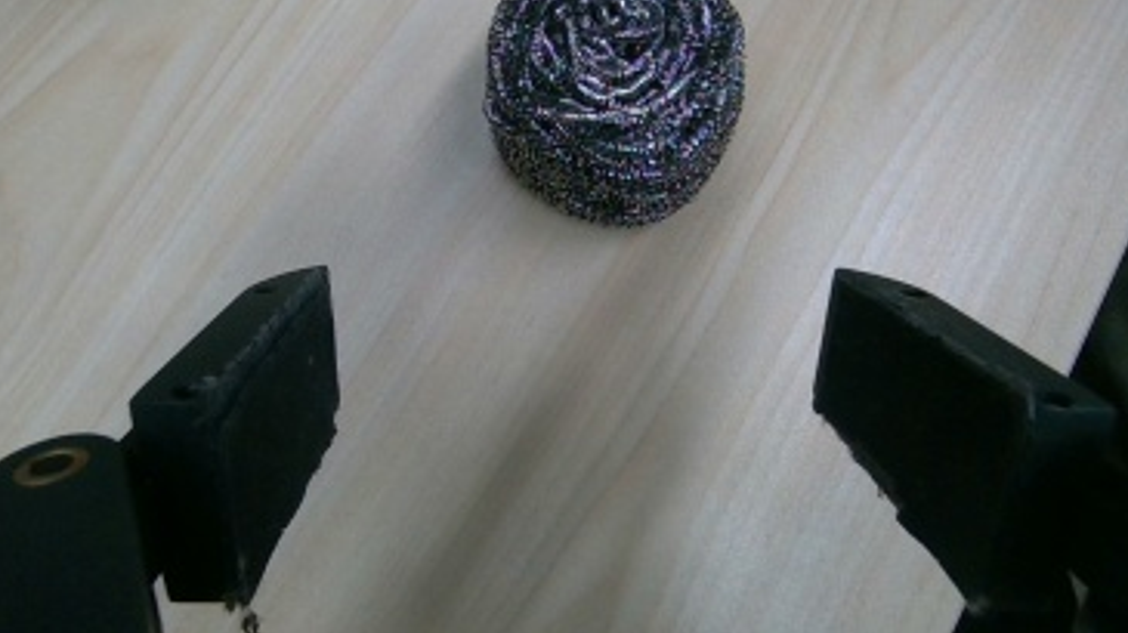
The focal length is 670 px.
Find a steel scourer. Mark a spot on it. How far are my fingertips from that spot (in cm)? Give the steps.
Where the fingertips would meet: pixel (576, 310), depth ≈ 11.4 cm
Steel scourer: pixel (613, 78), depth ≈ 13.4 cm
Forward = object depth - fingertip depth = 13.4 - 11.4 = 2.0 cm
Right of the fingertips ≈ 0.9 cm
Down from the fingertips ≈ -4.5 cm
Total distance = √(forward² + right² + down²) = √(2.0² + 0.9² + (-4.5)²) = 5.0 cm
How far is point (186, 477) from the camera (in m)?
0.067
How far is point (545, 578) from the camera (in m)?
0.151
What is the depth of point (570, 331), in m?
0.163
